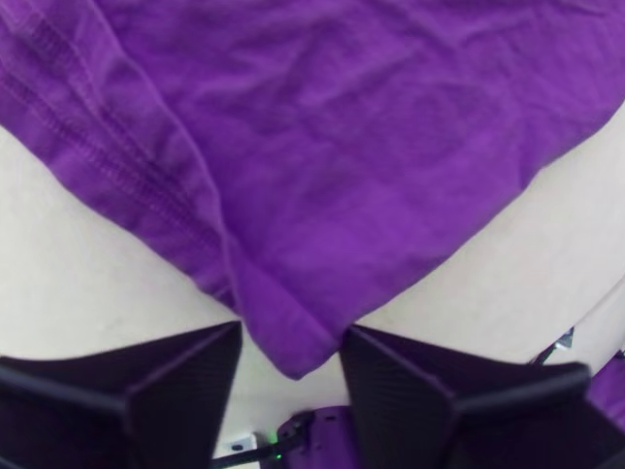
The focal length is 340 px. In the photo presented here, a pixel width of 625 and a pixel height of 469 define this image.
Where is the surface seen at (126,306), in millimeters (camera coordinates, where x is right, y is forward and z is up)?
(-67, 106, -26)

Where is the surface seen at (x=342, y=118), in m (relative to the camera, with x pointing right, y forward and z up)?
(0.008, 0.088, 0.032)

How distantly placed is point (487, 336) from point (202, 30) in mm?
198

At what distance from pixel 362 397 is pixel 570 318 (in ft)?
0.74

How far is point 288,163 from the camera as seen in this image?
91 millimetres

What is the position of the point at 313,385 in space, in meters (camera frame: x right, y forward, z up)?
(0.002, 0.154, -0.075)

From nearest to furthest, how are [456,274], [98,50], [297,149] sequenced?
[98,50]
[297,149]
[456,274]

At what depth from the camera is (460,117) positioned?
9.4 cm

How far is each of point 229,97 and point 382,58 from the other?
0.04m

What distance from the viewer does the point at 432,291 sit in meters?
0.14

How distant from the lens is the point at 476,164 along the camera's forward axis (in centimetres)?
10.0

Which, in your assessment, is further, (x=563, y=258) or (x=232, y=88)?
(x=563, y=258)

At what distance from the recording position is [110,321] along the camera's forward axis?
108 millimetres

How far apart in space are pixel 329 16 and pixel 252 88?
2.7cm

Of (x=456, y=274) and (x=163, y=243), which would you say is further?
(x=456, y=274)

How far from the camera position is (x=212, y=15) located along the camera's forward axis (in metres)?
0.07

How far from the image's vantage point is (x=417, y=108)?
90 mm

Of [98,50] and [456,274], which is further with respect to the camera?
[456,274]

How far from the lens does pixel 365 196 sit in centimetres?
10.0

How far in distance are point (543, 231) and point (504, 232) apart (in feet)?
0.10

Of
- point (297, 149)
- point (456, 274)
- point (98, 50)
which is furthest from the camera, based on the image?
point (456, 274)

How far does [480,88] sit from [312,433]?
0.573 ft

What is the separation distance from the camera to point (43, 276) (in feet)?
0.30
